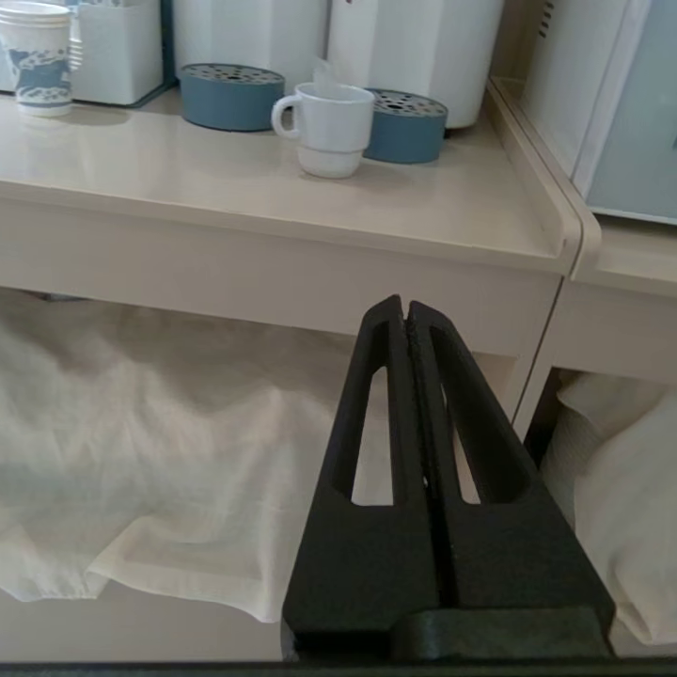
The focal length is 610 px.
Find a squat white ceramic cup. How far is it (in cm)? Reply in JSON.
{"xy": [327, 127], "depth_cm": 54.8}
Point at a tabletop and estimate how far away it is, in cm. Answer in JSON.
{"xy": [145, 179], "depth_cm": 52.9}
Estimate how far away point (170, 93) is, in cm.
77.6
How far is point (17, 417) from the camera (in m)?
0.769
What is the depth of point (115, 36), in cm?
65.9
